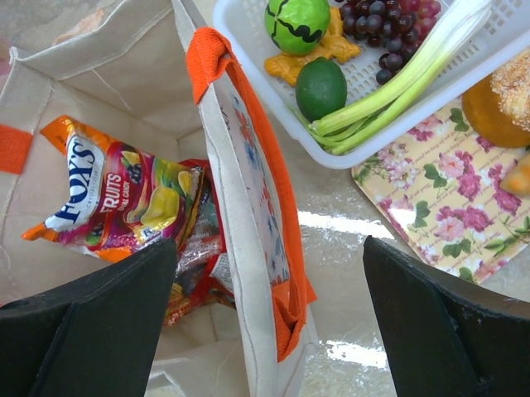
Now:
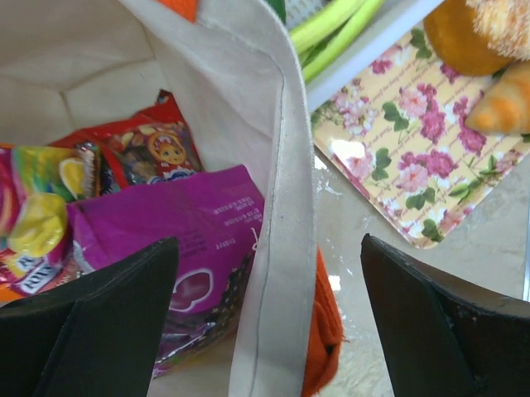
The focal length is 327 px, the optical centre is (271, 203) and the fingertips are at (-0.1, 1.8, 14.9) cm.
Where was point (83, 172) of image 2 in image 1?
[191, 181]
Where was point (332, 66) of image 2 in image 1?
[380, 132]
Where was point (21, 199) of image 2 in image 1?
[152, 187]
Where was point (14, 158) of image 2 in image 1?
[154, 162]
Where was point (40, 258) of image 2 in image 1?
[158, 231]
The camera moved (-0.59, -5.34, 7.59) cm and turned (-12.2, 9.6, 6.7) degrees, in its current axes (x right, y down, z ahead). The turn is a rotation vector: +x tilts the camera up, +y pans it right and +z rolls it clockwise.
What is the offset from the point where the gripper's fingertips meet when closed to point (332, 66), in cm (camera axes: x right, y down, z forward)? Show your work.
In image 1: (380, 132)
Lens distortion: small
Corrected for the turn = (380, 132) rotated by (12.2, -9.6, -6.7) degrees = (314, 49)
Parallax in x = 314 - 332 = -18 px
Pixels from centre = 314 - 271 = 43 px
Depth = (focal length * move right - pixels from centre * move ahead) / parallax = (327 * (-0.59) - 43 * 7.59) / (-18) = (-192.93 - 326.37) / (-18) = -519.3 / (-18) = 28.8 cm
Right of the camera = (x - centre x) * depth / focal length = (332 - 271) * 28.8 / 327 = 5.4 cm
Down from the camera = (y - centre y) * depth / focal length = (66 - 203) * 28.8 / 327 = -12.1 cm
Offset = (right, down, depth) - fingertips = (5.4, -12.1, 28.8) - (-0.1, 1.8, 14.9) = (5.5, -13.9, 13.9) cm
Between the fingers? no
